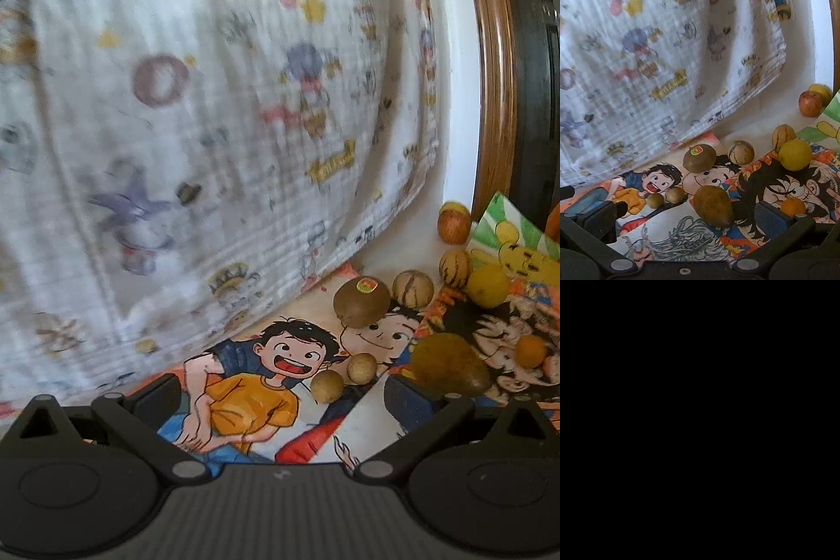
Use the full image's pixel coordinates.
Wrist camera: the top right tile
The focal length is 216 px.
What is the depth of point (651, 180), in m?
0.421
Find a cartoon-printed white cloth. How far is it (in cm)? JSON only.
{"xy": [597, 54], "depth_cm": 28.6}
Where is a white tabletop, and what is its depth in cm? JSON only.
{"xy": [749, 122], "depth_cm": 49.4}
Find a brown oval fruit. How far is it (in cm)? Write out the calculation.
Pixel: (713, 206)
Opposite edges: (699, 215), (730, 198)
Apparent size = √((730 - 699)² + (215 - 198)²) = 35 px
Actual size ≈ 5.1 cm
Distance from the camera = focal length × actual size / apparent size = 216 × 5.1 / 35 = 31.5 cm
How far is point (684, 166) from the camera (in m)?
0.401
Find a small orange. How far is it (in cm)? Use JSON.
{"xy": [793, 206], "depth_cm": 26.7}
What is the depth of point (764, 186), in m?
0.342
